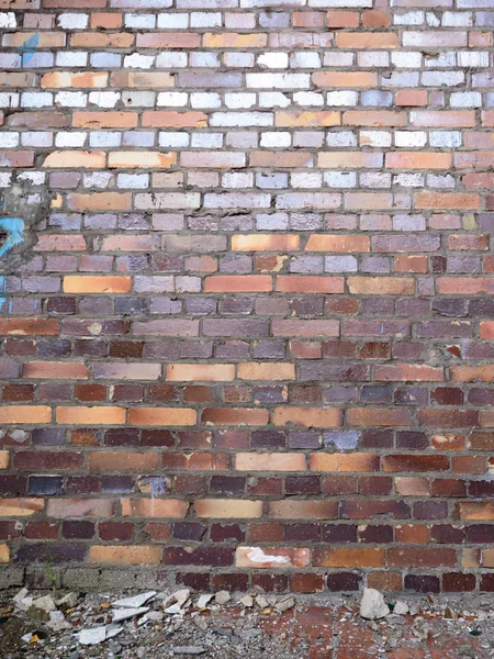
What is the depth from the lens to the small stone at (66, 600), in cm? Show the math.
Edges: (57, 606), (78, 595)
Real span across the line of sight ≈ 8.5 cm
Span in the image = √((78 − 57)² + (606 − 595)²) = 24 px
Focal length ≈ 510 px
Distance = focal length × real span / span in the image = 510 × 8.5 / 24 = 180.6 cm
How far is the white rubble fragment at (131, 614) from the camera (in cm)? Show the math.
Edges: (112, 616), (148, 610)
Real span across the line of sight ≈ 12.7 cm
Span in the image = √((148 − 112)² + (616 − 610)²) = 36 px
Distance = focal length × real span / span in the image = 510 × 12.7 / 36 = 179.9 cm
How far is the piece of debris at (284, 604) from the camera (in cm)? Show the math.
Edges: (275, 609), (294, 600)
Real span across the line of sight ≈ 7.8 cm
Span in the image = √((294 − 275)² + (609 − 600)²) = 21 px
Distance = focal length × real span / span in the image = 510 × 7.8 / 21 = 189.4 cm
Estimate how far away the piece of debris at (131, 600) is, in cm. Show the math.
Edges: (111, 605), (157, 593)
Real span across the line of sight ≈ 16.9 cm
Span in the image = √((157 − 111)² + (605 − 593)²) = 48 px
Distance = focal length × real span / span in the image = 510 × 16.9 / 48 = 179.6 cm
